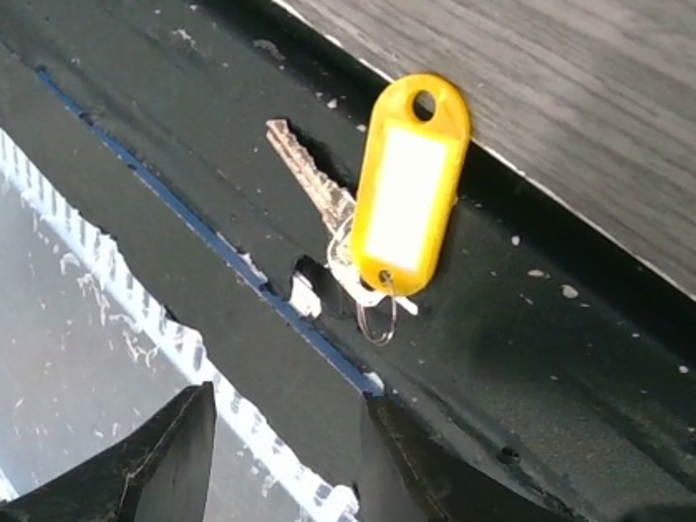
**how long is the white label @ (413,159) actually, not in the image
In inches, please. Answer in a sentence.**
Lengthwise, the white label @ (413,159) comes in at around 1.1 inches.

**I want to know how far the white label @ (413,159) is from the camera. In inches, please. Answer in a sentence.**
The distance between the lens and the white label @ (413,159) is 5.2 inches.

